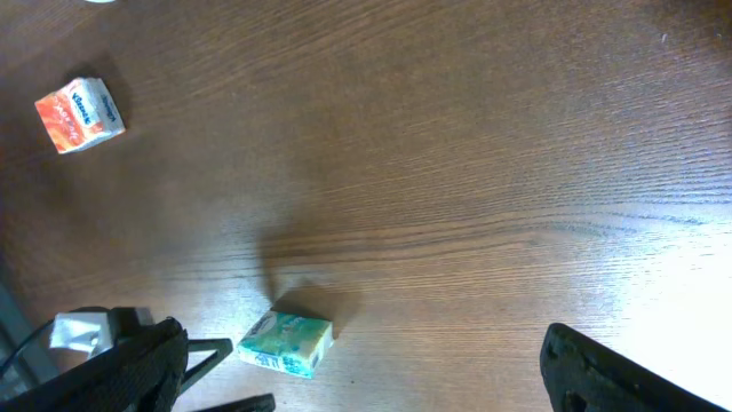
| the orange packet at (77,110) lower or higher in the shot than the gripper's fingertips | higher |
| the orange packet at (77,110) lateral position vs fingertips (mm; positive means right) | -270 |
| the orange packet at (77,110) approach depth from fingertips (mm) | 276 |
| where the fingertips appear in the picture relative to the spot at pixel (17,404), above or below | above |
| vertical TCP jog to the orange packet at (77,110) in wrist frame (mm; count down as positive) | -9 |
